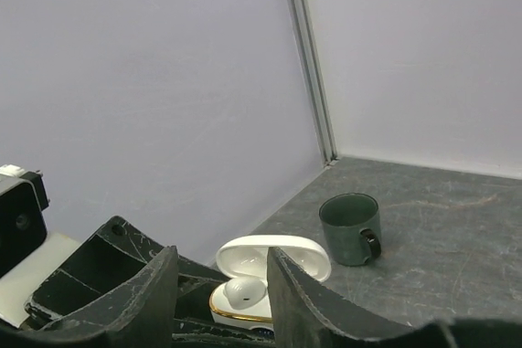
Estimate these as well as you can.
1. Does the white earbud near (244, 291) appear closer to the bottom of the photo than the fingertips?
yes
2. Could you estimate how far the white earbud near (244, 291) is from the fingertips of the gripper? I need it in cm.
~2.0 centimeters
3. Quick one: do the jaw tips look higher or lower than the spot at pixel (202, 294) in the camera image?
higher
